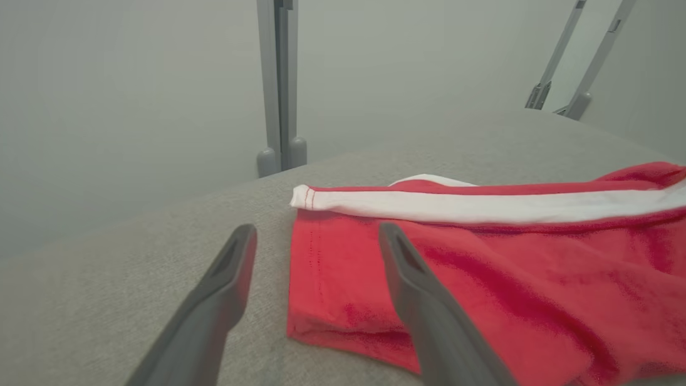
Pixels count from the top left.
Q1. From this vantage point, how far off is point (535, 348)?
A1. 14.6 cm

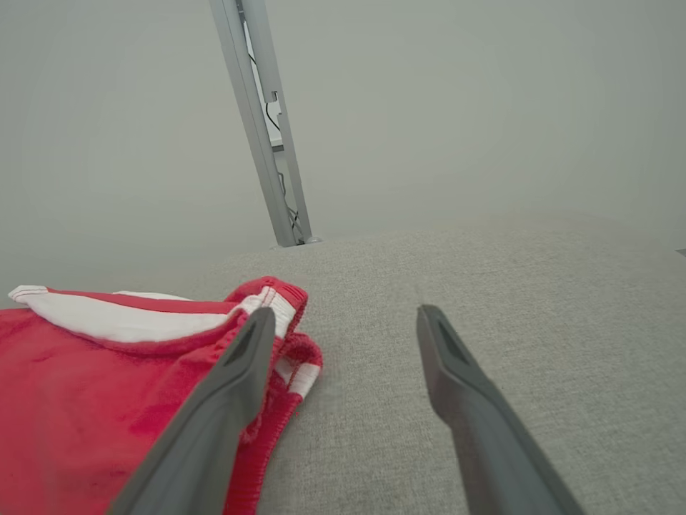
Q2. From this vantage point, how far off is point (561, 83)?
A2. 60.1 cm

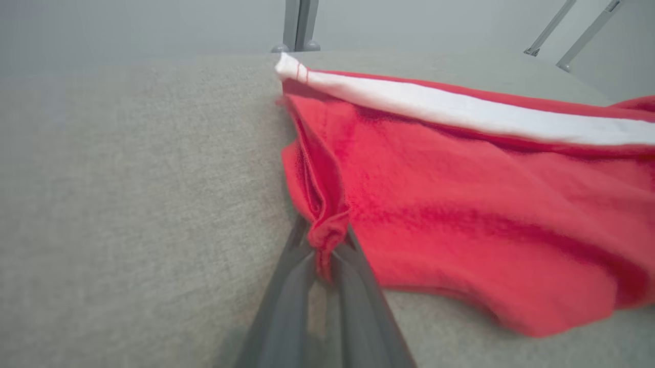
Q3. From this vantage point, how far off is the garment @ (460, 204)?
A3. 11.1 cm

